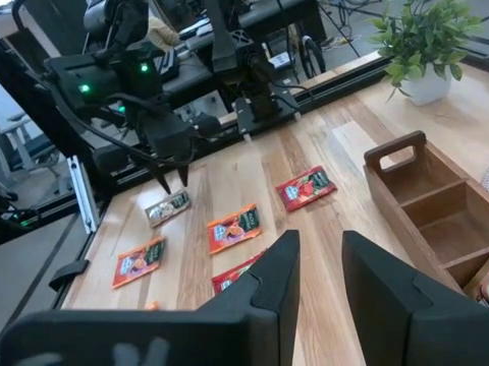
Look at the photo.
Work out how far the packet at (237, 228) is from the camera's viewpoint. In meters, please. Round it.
Approx. 0.44 m
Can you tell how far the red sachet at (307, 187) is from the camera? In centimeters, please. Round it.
Approx. 46 cm
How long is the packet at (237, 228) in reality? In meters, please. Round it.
Approx. 0.07 m
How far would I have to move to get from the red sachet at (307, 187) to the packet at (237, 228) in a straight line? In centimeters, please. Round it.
Approx. 11 cm
